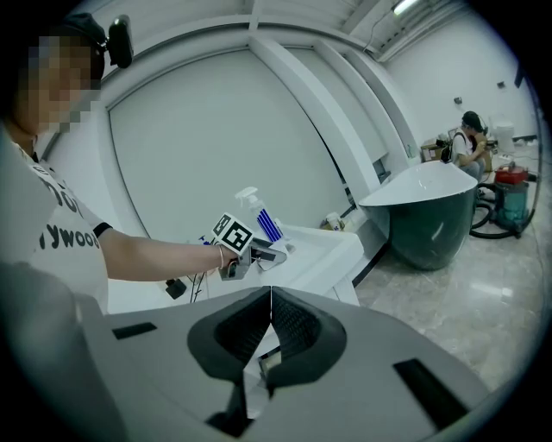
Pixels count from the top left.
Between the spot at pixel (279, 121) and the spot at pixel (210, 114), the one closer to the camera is the spot at pixel (210, 114).
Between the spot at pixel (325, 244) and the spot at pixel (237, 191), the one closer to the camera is the spot at pixel (325, 244).
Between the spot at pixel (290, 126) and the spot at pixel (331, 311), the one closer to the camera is the spot at pixel (331, 311).
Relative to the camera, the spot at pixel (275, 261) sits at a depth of 34.0 centimetres.
